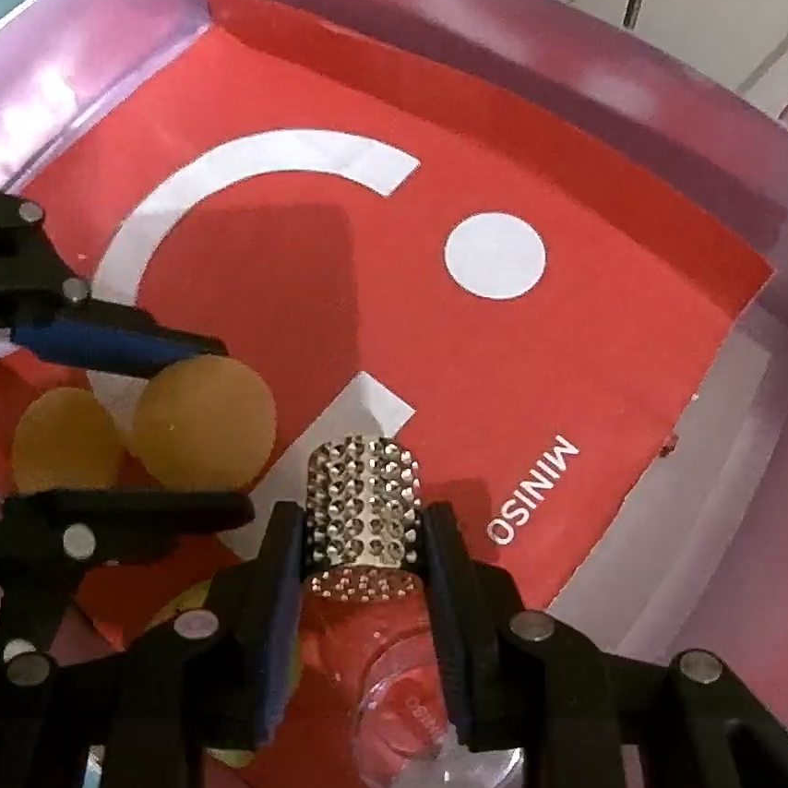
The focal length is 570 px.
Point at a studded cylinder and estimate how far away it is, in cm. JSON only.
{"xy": [361, 554], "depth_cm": 10.6}
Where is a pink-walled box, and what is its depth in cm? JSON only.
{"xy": [746, 545], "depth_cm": 12.8}
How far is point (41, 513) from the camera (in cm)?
10.2
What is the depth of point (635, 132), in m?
0.15
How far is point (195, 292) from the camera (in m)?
0.18
